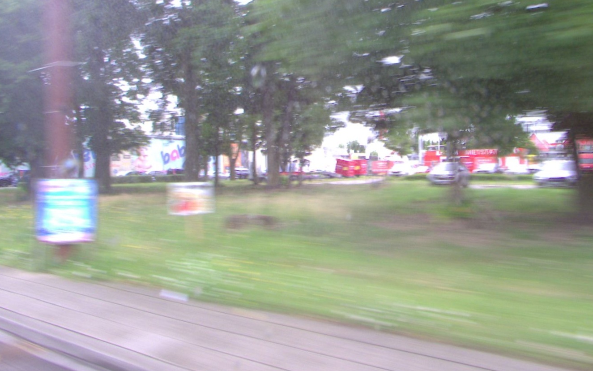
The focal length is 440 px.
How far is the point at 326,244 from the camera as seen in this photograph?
7.87 meters

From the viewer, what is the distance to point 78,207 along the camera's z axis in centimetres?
660

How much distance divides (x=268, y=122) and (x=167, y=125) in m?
5.45

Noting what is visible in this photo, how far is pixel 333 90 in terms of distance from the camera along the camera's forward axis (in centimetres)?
793

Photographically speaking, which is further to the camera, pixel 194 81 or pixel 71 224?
pixel 194 81

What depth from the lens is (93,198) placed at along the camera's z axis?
6666mm

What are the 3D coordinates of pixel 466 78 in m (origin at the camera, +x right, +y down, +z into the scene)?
(2.28, -1.37, 5.68)

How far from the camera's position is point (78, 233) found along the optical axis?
6611 mm

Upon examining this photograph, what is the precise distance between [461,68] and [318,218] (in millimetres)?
5505

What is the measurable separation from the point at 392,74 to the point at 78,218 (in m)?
4.96

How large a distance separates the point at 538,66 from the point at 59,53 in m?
6.94

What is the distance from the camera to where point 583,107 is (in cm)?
576

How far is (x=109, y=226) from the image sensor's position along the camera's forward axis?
9.13 m

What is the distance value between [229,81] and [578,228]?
73.7 feet

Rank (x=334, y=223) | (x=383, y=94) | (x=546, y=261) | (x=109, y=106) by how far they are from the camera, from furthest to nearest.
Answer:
(x=109, y=106), (x=334, y=223), (x=383, y=94), (x=546, y=261)

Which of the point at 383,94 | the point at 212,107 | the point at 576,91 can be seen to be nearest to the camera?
the point at 576,91

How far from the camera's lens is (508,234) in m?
8.52

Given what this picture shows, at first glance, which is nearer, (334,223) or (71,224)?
(71,224)

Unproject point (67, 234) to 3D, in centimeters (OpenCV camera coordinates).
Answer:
(-324, 67, 659)

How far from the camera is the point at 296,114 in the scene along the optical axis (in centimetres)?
2903

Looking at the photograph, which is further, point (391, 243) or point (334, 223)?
point (334, 223)

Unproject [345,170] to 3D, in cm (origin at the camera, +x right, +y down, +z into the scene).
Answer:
(636, -187, 5537)

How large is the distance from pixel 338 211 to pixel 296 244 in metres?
3.40
